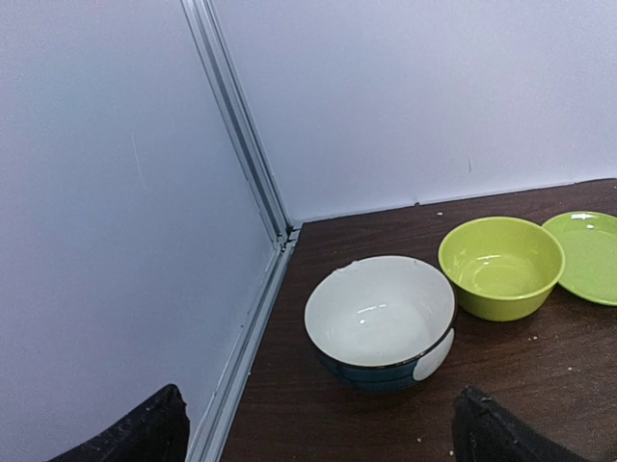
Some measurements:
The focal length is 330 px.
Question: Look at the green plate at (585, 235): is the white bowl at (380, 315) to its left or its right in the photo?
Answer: left

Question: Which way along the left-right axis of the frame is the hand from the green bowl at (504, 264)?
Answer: left

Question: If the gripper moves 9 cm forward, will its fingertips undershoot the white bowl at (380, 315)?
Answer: yes

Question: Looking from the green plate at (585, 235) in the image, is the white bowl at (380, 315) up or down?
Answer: down

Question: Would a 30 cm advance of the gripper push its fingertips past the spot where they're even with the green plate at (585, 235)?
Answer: yes

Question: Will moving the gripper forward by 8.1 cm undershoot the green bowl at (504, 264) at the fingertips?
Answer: yes

